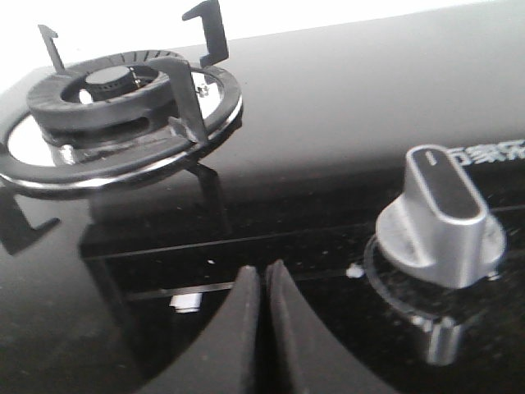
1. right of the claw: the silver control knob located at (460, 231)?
Yes.
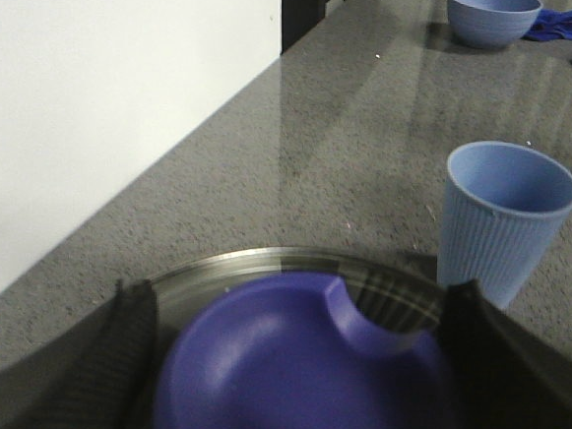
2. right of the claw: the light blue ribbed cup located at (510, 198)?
Yes.
